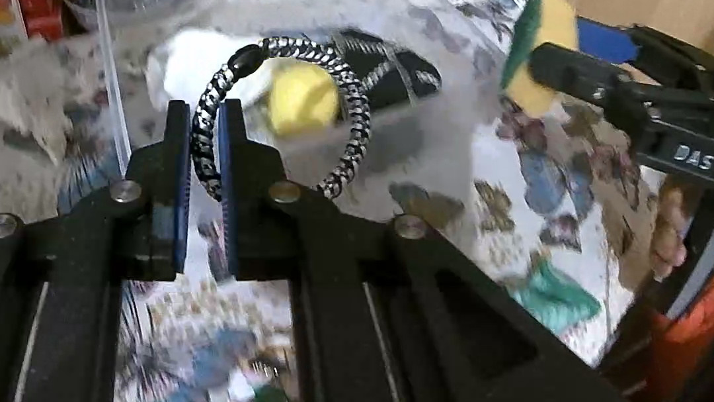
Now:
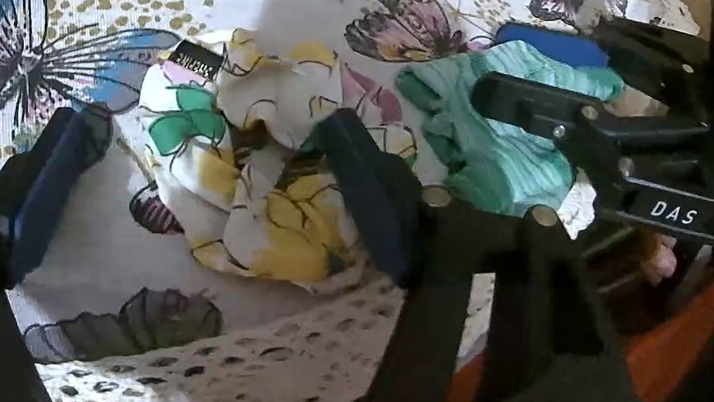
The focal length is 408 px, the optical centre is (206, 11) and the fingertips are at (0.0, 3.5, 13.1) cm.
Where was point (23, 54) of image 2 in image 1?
[137, 351]
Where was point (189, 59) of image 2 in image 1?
[261, 364]
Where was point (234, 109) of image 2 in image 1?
[291, 390]
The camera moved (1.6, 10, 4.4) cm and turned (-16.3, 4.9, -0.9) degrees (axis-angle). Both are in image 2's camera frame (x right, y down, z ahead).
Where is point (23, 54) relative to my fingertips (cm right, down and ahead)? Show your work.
In image 1: (137, 351)
Lens distortion: too large to triangulate
Depth by eye ≈ 13.4 cm
Right of the camera ≈ -6.5 cm
Down from the camera ≈ 1.5 cm
From the fingertips = (right, down, depth) - fingertips = (-6.5, 1.5, 13.4) - (0.0, 3.5, 13.1) = (-6.5, -2.0, 0.3) cm
Between the fingers? no
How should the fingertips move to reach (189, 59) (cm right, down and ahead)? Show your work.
In image 1: (261, 364)
Lens distortion: too large to triangulate
Depth by eye ≈ 12.2 cm
Right of the camera = (x - centre x) × depth / focal length = (189 - 206) × 12.2 / 408 = -0.5 cm
Down from the camera = (y - centre y) × depth / focal length = (59 - 11) × 12.2 / 408 = 1.4 cm
From the fingertips = (right, down, depth) - fingertips = (-0.5, 1.4, 12.2) - (0.0, 3.5, 13.1) = (-0.5, -2.1, -0.9) cm
Between the fingers? no
